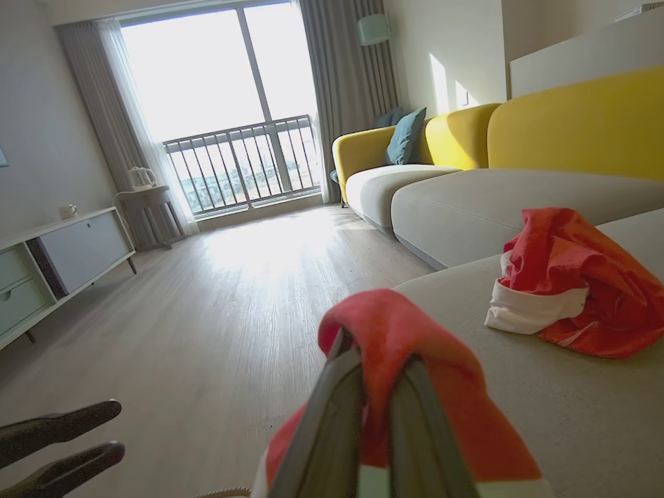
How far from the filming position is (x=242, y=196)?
3.73 metres

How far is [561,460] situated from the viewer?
0.22m

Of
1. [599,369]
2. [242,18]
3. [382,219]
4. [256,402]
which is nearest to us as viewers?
[599,369]

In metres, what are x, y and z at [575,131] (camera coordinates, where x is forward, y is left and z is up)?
(1.087, -0.852, 0.417)

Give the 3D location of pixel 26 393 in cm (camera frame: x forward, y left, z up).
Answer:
(128.3, 107.9, -51.4)

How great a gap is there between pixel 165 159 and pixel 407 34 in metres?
2.45

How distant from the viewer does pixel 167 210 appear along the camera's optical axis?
9.774 feet

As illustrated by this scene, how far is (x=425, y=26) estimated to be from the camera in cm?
249.9

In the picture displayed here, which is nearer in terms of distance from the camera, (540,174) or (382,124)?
(540,174)

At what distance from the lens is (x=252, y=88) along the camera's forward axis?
355.2 centimetres

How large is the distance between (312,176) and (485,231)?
9.954 ft

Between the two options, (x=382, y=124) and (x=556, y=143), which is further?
(x=382, y=124)

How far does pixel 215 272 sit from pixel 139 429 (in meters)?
1.22

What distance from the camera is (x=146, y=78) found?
11.316 feet

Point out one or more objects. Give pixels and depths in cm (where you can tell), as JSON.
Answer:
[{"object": "bright balcony window", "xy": [221, 104]}, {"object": "low white cabinet", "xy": [20, 269], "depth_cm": 154.9}]

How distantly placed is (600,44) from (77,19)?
12.681 feet

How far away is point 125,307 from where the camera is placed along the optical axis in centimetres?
190.0

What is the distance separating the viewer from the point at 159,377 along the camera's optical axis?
1.18 metres
